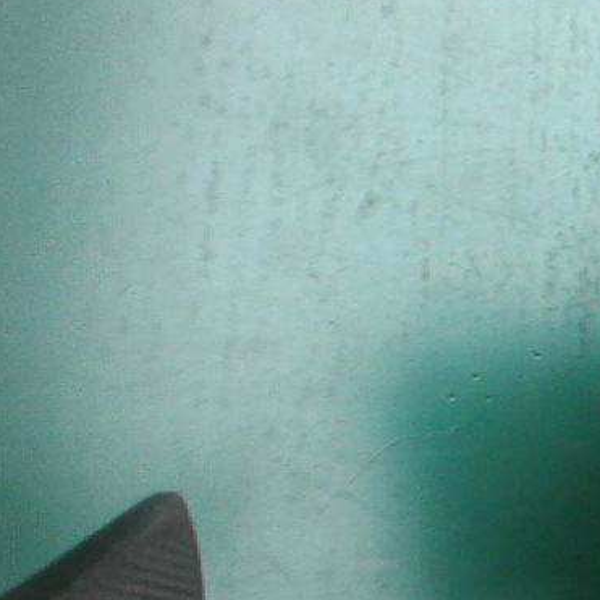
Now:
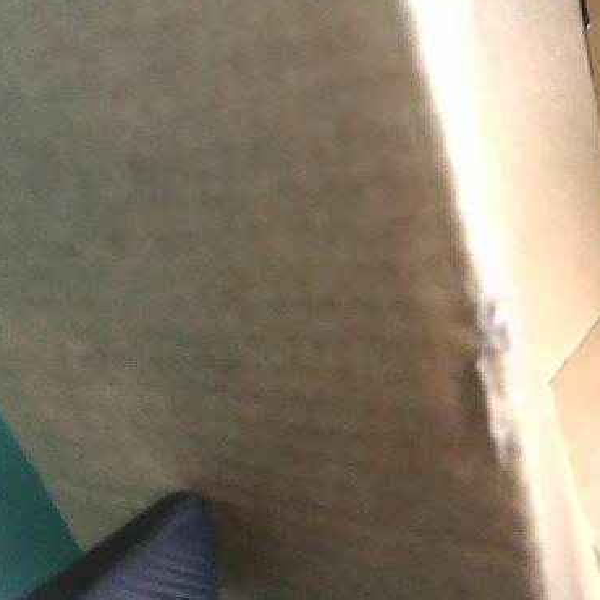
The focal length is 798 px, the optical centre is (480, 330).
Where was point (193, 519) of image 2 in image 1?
on the gripper
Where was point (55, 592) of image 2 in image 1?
on the gripper
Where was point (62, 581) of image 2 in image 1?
on the gripper
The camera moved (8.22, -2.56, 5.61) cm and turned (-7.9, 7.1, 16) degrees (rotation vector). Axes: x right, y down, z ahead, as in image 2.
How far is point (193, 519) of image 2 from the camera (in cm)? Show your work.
Match in image 1: it moves with the camera, so can't triangulate
Estimated depth ≈ 11.0 cm
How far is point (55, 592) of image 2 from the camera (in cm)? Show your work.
Match in image 1: it moves with the camera, so can't triangulate
Estimated depth ≈ 8.8 cm
